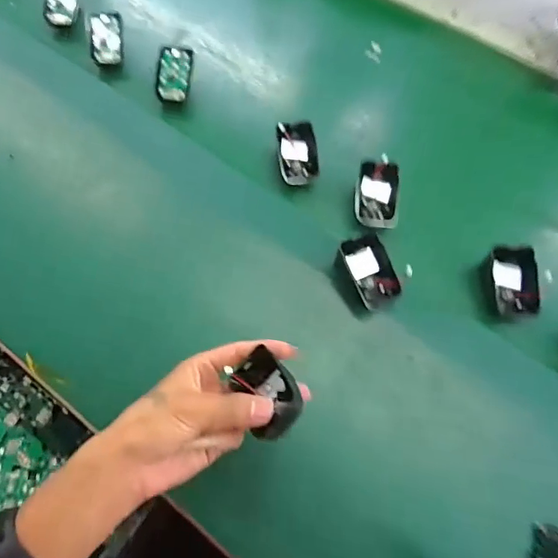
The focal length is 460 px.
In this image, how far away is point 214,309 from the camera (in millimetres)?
553

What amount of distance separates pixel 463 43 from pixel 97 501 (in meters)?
0.829

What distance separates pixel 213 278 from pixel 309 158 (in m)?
0.178

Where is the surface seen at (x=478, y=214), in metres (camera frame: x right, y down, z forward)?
(0.337, -0.114, 0.844)

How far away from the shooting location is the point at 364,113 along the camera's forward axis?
92.9cm

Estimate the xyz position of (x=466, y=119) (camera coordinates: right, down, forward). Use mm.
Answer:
(311, -272, 819)

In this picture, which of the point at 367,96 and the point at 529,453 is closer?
the point at 529,453

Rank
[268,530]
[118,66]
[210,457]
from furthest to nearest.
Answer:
[118,66] → [268,530] → [210,457]

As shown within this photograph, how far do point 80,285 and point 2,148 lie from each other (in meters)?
0.184

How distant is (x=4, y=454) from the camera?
0.454 metres

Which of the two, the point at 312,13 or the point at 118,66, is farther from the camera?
the point at 312,13

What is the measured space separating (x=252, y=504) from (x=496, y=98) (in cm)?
70.7

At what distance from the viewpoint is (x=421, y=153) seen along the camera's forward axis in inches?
35.36

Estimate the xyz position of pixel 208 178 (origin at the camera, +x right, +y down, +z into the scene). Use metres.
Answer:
(-0.088, -0.122, 0.547)

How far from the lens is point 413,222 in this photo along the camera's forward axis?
0.945m

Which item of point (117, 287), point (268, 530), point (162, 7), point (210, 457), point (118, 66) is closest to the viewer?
point (210, 457)

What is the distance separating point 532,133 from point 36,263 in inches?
28.67

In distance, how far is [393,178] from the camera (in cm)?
50.4

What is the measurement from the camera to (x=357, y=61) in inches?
35.01

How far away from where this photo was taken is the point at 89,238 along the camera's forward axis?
491mm

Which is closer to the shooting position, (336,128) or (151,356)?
(151,356)

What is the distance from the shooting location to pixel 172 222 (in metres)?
0.538

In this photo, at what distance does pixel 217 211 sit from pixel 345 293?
7.32 inches
